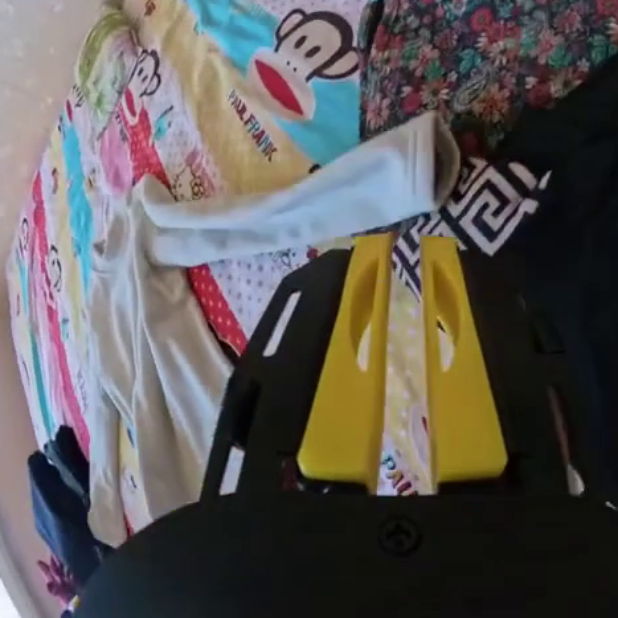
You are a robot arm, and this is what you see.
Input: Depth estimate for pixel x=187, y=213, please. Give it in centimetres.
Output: 46.9 centimetres
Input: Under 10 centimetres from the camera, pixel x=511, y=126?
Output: no
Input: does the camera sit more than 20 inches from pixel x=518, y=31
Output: no
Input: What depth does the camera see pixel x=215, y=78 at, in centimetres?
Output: 51.6 centimetres
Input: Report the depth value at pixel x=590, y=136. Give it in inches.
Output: 6.5 inches
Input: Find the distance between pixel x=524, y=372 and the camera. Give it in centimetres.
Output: 6.9 centimetres
